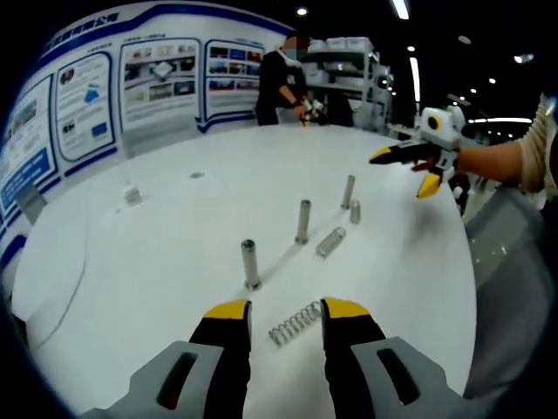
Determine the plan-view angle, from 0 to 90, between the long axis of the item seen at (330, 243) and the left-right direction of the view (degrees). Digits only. 45
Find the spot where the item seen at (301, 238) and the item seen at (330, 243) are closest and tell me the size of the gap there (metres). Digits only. 0.015
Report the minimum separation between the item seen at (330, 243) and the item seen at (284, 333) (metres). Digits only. 0.065
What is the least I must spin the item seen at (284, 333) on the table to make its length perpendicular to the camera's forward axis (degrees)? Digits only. 37
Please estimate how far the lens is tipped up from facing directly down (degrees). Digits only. 57
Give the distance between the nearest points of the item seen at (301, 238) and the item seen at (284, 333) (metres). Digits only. 0.083
